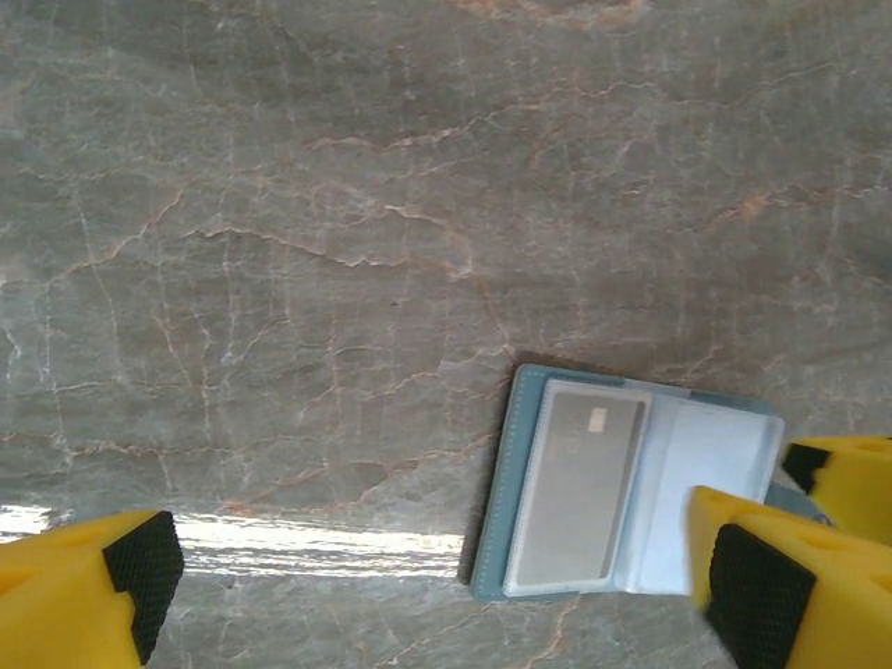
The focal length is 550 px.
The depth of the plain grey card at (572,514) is 0.24 m.
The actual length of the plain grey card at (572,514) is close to 0.09 m.
